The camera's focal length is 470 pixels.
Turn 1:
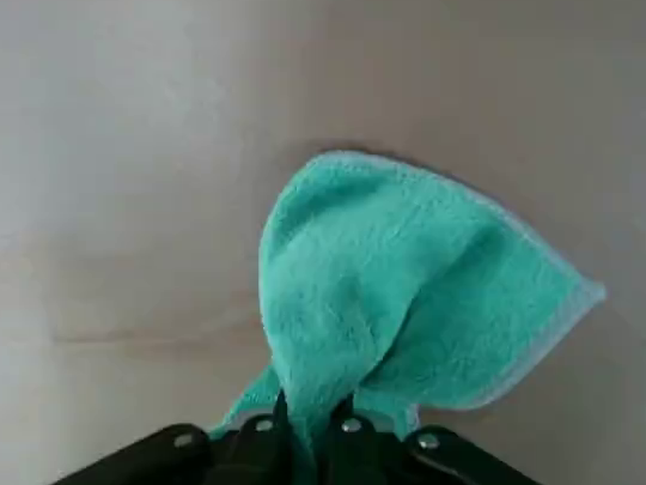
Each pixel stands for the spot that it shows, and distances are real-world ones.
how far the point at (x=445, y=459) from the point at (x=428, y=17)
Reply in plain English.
Just about 11.3 centimeters.

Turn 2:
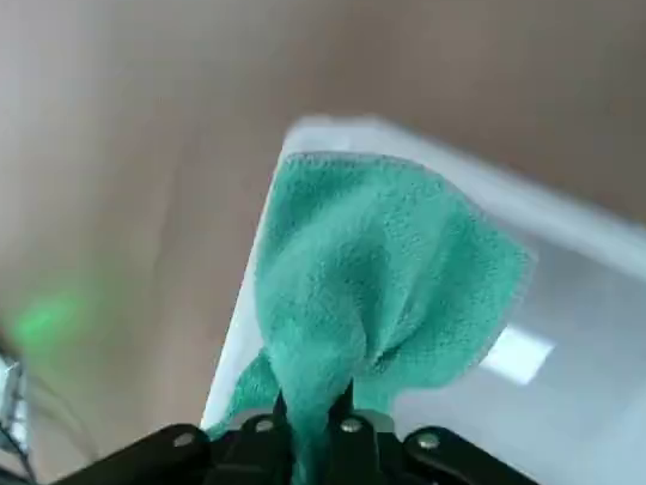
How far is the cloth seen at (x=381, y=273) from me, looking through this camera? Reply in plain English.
The camera is 16.9 centimeters from the cloth seen at (x=381, y=273).

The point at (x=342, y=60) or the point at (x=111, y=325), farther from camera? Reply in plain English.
The point at (x=111, y=325) sits farther back.

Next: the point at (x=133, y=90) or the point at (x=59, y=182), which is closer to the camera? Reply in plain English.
The point at (x=133, y=90).

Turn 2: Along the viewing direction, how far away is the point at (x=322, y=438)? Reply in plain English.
Maybe 12.7 centimeters.

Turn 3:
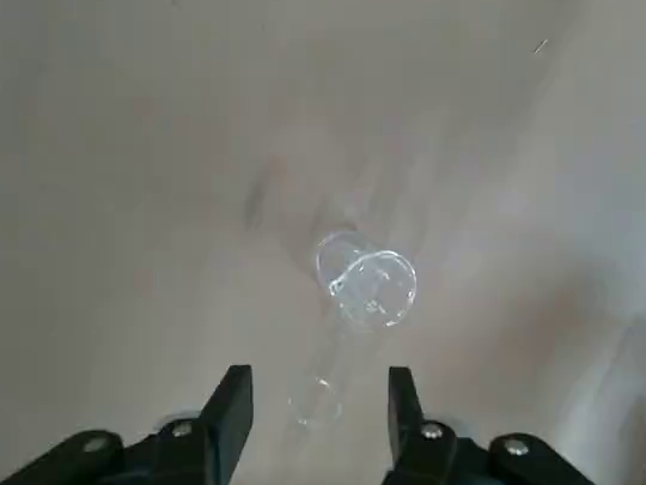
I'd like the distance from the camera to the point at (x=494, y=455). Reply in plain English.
Roughly 10.1 centimeters from the viewpoint.

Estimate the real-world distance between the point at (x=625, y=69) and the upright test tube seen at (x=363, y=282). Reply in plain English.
I'd say 25.7 centimeters.

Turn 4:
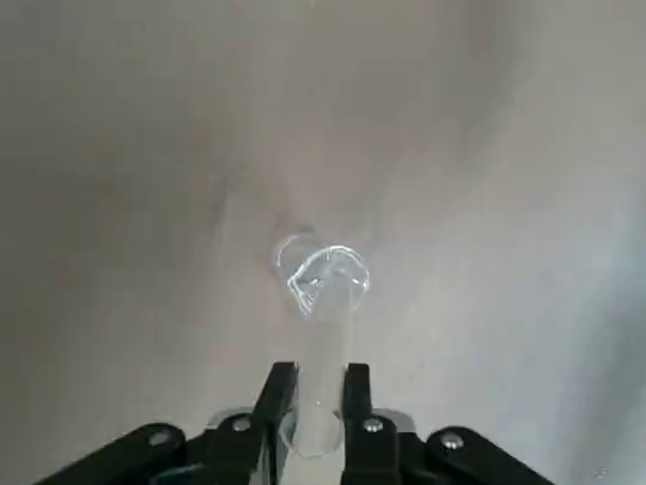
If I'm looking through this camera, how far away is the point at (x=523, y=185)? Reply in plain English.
39.3 centimeters, roughly.

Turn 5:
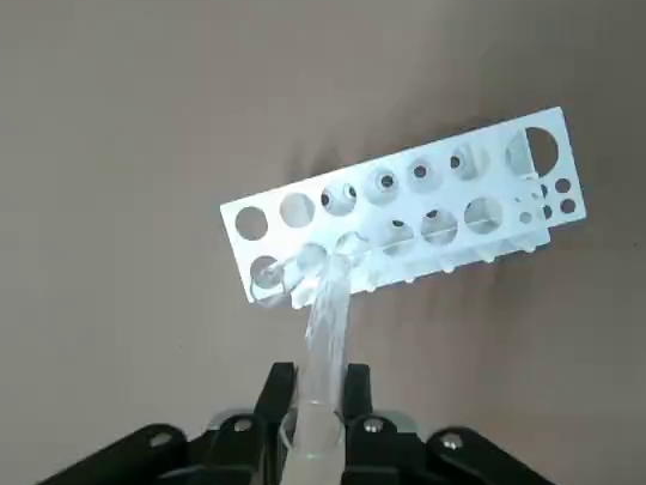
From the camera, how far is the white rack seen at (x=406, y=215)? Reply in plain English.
Approximately 28.8 centimeters.

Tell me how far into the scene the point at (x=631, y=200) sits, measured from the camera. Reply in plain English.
About 34.9 centimeters from the camera.

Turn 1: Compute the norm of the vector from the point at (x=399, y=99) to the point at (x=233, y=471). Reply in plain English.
Estimated: 10.8 centimeters.

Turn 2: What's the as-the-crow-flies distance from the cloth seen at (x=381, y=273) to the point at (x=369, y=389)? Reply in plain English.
Straight line: 4.2 centimeters.

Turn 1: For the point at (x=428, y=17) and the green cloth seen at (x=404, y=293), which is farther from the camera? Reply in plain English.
The green cloth seen at (x=404, y=293) is the more distant one.

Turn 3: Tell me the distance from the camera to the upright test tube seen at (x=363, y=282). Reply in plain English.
About 32.3 centimeters.

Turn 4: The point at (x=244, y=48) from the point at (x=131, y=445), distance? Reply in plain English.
25.1 centimeters

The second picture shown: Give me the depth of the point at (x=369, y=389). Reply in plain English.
I'd say 16.8 centimeters.

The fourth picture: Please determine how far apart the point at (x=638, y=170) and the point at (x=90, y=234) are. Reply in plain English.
48.1 centimeters or so.

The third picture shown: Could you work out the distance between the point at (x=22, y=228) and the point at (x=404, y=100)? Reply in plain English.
The distance is about 23.0 centimeters.

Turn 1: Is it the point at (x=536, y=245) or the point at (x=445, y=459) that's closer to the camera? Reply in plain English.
That's the point at (x=445, y=459).

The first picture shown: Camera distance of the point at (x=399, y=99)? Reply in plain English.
Roughly 13.9 centimeters from the viewpoint.

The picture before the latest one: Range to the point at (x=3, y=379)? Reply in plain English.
It's about 29.1 centimeters away.

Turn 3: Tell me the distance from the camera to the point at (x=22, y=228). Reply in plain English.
The camera is 25.1 centimeters from the point at (x=22, y=228).

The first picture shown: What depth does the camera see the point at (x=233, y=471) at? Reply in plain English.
Its depth is about 8.6 centimeters.

